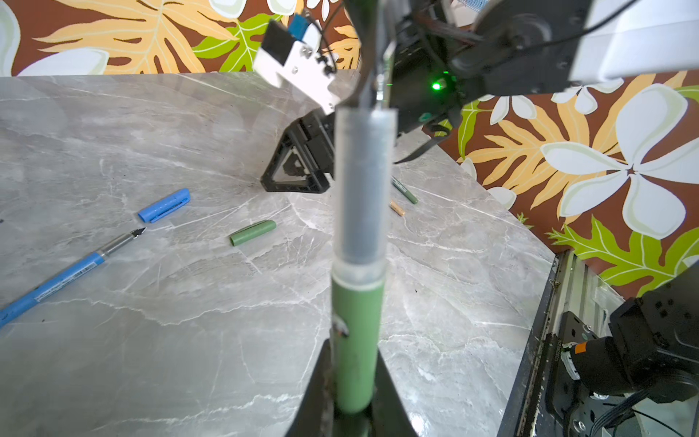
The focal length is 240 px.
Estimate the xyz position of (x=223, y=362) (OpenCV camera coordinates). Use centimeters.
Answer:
(-11.8, 13.1, 23.3)

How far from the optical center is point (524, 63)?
0.519ft

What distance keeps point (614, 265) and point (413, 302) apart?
53.1 centimetres

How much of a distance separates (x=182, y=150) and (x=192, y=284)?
0.197 meters

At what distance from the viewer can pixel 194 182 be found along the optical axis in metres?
0.331

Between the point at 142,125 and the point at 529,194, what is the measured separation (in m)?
0.786

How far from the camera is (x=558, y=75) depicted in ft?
0.516

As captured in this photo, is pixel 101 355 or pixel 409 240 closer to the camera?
pixel 101 355

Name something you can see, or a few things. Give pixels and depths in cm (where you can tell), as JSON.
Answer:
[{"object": "blue pen", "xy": [68, 276], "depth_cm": 22.0}, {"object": "dark green pen", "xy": [357, 333]}, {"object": "blue cap", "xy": [164, 205], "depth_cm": 28.7}]

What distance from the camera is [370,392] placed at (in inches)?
2.52

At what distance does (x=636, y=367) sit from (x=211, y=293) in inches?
19.54

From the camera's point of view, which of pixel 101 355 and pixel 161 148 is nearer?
pixel 101 355

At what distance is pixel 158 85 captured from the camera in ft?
1.346

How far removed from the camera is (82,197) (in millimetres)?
270

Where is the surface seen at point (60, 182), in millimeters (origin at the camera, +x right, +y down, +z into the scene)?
(-319, -35, 271)

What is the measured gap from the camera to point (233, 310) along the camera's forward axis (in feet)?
0.854

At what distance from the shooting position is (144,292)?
241 millimetres
